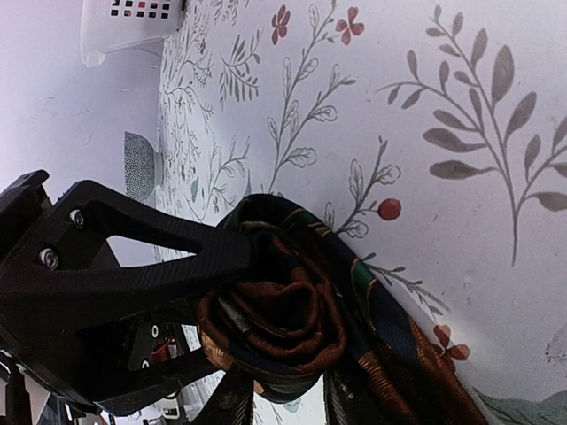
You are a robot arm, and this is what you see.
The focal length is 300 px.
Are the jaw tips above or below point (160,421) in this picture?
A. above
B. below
A
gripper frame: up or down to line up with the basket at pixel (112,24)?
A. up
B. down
A
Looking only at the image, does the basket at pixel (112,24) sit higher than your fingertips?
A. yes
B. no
A
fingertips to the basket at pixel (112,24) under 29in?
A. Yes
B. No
A
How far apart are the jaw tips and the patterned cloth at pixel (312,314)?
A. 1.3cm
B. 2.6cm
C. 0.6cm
B
